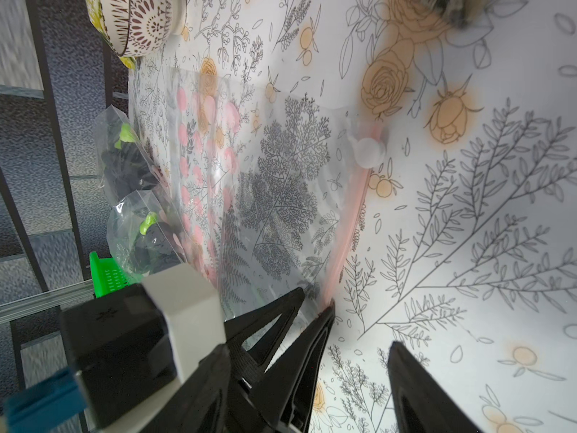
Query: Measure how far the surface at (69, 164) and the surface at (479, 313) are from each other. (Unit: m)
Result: ~0.761 m.
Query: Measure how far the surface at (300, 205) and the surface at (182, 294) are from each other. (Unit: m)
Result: ~0.110 m.
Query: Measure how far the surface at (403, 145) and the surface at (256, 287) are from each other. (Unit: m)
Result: ~0.199 m.
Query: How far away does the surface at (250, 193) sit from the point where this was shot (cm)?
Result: ~24.3 cm.
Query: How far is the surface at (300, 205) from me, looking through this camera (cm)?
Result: ~19.4 cm.
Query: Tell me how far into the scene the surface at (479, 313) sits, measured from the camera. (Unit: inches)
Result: ~4.4 in.
